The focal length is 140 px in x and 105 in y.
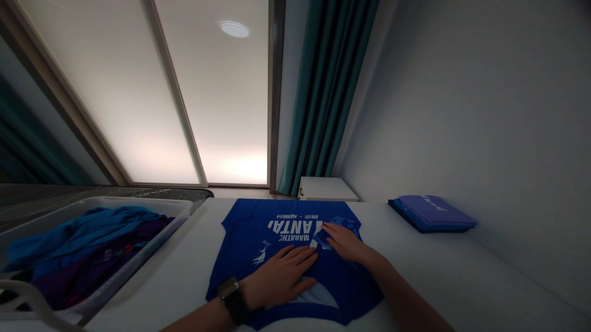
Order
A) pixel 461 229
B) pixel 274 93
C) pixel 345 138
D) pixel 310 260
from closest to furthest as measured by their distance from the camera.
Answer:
pixel 310 260 → pixel 461 229 → pixel 274 93 → pixel 345 138

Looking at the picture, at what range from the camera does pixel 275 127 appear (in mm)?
1294

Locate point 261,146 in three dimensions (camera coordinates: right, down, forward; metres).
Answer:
(-0.371, -0.312, 1.588)

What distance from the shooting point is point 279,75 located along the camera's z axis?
107.4 centimetres

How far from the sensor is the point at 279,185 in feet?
5.457

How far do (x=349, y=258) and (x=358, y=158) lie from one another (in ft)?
3.449

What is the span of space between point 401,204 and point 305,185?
811 millimetres

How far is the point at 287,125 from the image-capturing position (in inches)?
48.25

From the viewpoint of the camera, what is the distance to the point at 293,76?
3.315ft

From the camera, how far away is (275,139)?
137.4 cm

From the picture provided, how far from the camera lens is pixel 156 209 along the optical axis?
47.6cm

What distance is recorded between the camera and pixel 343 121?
3.838 feet

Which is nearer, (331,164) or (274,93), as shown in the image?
(274,93)

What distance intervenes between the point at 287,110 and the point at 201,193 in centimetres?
101.2

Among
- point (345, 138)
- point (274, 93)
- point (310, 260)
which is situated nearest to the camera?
point (310, 260)

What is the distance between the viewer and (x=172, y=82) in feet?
3.698

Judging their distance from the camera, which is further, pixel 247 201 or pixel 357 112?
pixel 357 112

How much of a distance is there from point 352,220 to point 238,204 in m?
0.423

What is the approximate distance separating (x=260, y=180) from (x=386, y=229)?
1566mm

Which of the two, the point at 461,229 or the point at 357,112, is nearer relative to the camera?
the point at 461,229

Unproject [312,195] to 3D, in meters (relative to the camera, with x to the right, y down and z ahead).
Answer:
(0.136, 0.294, 1.155)

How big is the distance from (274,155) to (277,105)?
604mm

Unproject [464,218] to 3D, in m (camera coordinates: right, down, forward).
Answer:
(0.567, 0.224, 0.486)
